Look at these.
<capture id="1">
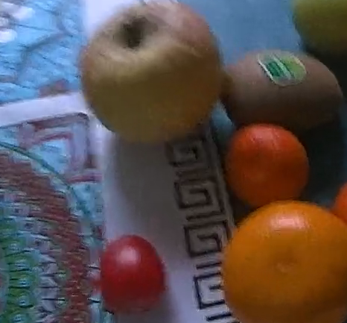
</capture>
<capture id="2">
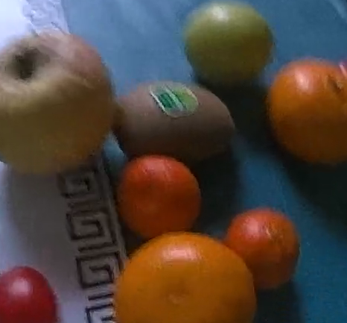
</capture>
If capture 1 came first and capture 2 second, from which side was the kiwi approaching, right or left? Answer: right
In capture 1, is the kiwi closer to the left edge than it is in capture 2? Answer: no
